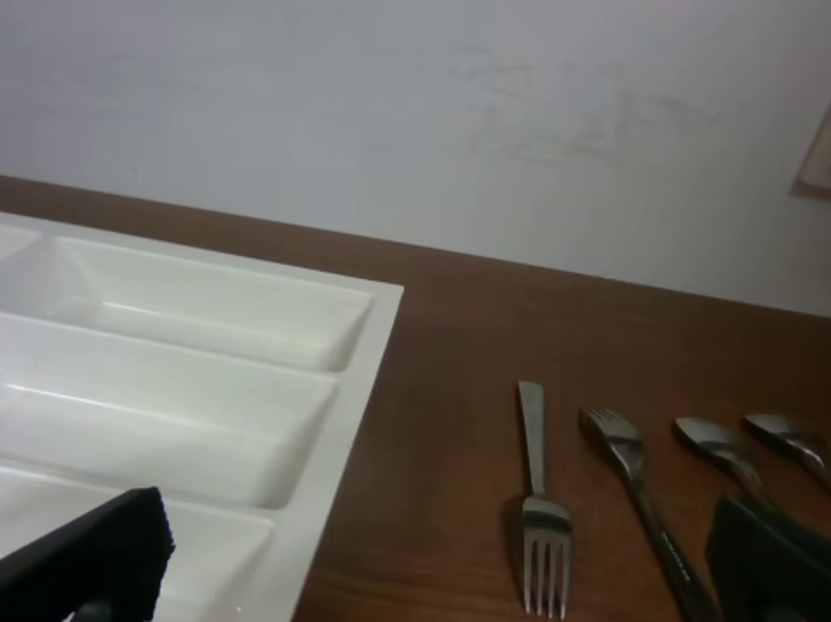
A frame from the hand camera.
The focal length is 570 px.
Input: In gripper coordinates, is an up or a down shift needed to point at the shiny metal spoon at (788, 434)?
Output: Down
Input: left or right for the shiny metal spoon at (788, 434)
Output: Right
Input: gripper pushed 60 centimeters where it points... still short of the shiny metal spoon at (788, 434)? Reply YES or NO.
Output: NO
